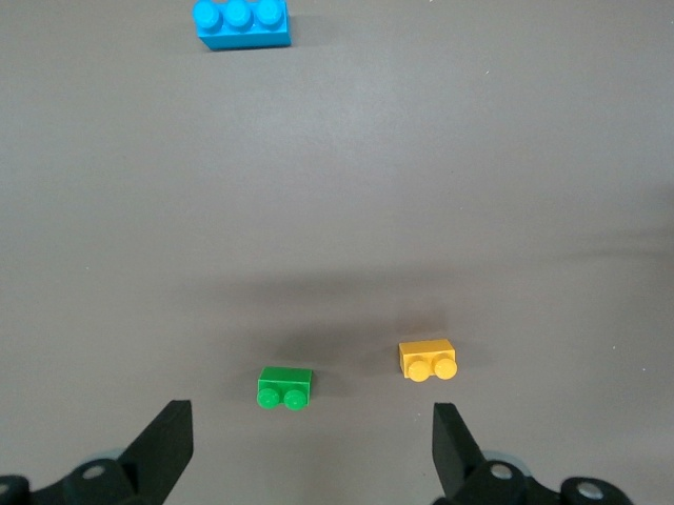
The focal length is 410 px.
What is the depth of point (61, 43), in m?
0.455
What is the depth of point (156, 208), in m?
0.489
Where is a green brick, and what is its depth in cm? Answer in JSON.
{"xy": [285, 388], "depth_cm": 48.9}
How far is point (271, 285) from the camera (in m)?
0.507
